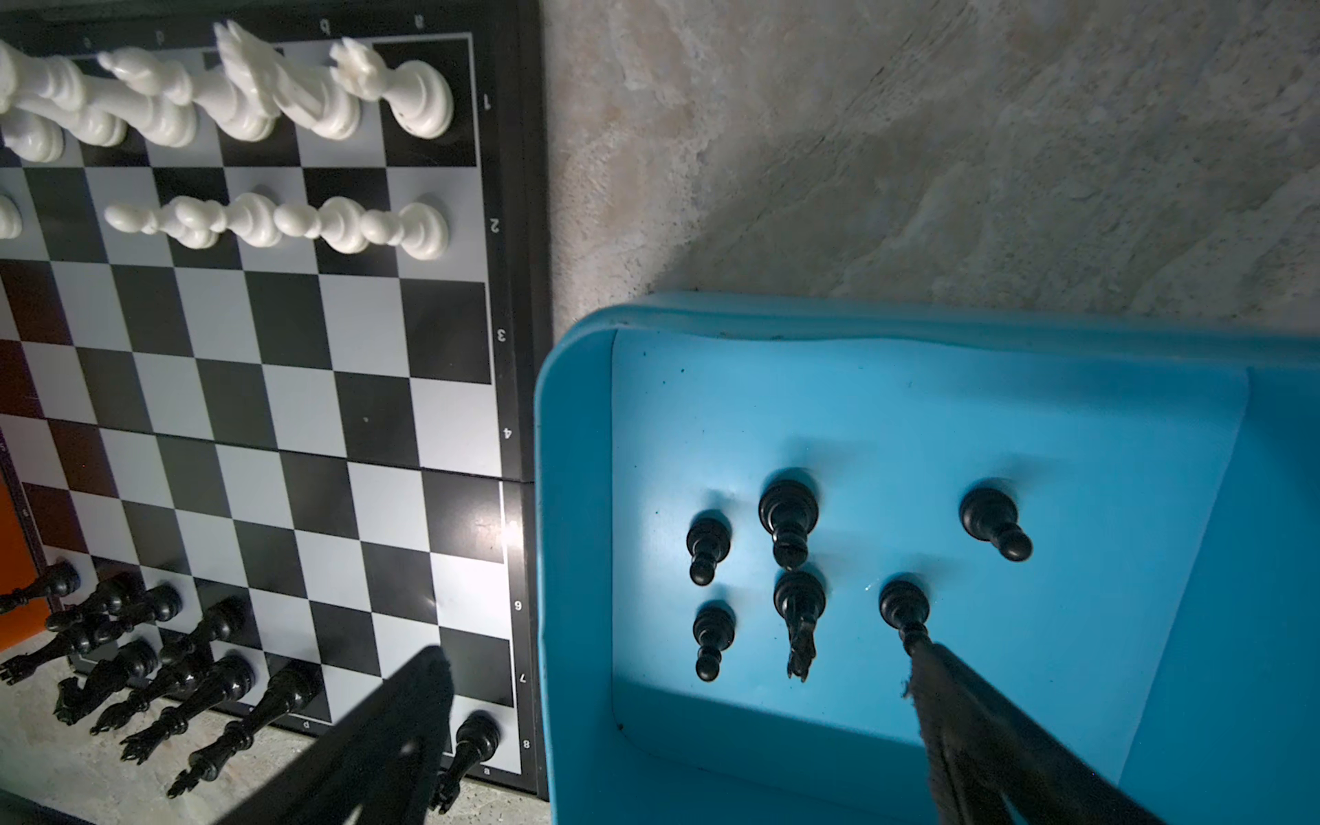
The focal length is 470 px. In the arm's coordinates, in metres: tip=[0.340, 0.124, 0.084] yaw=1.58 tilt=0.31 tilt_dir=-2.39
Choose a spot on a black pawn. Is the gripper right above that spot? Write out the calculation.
Black pawn: at (987, 511)
Going straight down, the gripper lands at: (717, 505)
Gap right in the image ≈ 0.083 m
Gap up in the image ≈ 0.009 m
Image right, in the arm's axes = (cos(yaw), sin(yaw)) = (cos(1.58), sin(1.58)) = (-0.009, 1.000)
Image up, in the arm's axes = (-sin(yaw), cos(yaw)) = (-1.000, -0.009)
Move = gap right * image right + gap up * image up = 0.083 * (-0.009, 1.000) + 0.009 * (-1.000, -0.009) = (-0.010, 0.083) m
Goal = tip + move = (0.340, 0.124) + (-0.010, 0.083) = (0.330, 0.207) m
Distance to move = sqrt((-0.010)^2 + 0.083^2) = 0.084 m
Lined up (within 0.02 m)? 0.084 >= 0.02, so no
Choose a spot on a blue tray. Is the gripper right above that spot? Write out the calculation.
Blue tray: at (1143, 431)
Going straight down, the gripper lands at: (717, 505)
Gap right in the image ≈ 0.122 m
Gap up in the image ≈ 0.034 m
Image right, in the arm's axes = (cos(yaw), sin(yaw)) = (cos(1.58), sin(1.58)) = (-0.009, 1.000)
Image up, in the arm's axes = (-sin(yaw), cos(yaw)) = (-1.000, -0.009)
Move = gap right * image right + gap up * image up = 0.122 * (-0.009, 1.000) + 0.034 * (-1.000, -0.009) = (-0.035, 0.122) m
Goal = tip + move = (0.340, 0.124) + (-0.035, 0.122) = (0.305, 0.246) m
Distance to move = sqrt((-0.035)^2 + 0.122^2) = 0.127 m
Lined up (within 0.02 m)? 0.127 >= 0.02, so no
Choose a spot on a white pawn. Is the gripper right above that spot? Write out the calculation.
White pawn: at (414, 227)
Going straight down, the gripper lands at: (717, 505)
Gap right in the image ≈ -0.089 m
Gap up in the image ≈ 0.087 m
Image right, in the arm's axes = (cos(yaw), sin(yaw)) = (cos(1.58), sin(1.58)) = (-0.009, 1.000)
Image up, in the arm's axes = (-sin(yaw), cos(yaw)) = (-1.000, -0.009)
Move = gap right * image right + gap up * image up = -0.089 * (-0.009, 1.000) + 0.087 * (-1.000, -0.009) = (-0.086, -0.090) m
Goal = tip + move = (0.340, 0.124) + (-0.086, -0.090) = (0.254, 0.034) m
Distance to move = sqrt((-0.086)^2 + (-0.090)^2) = 0.124 m
Lined up (within 0.02 m)? 0.124 >= 0.02, so no
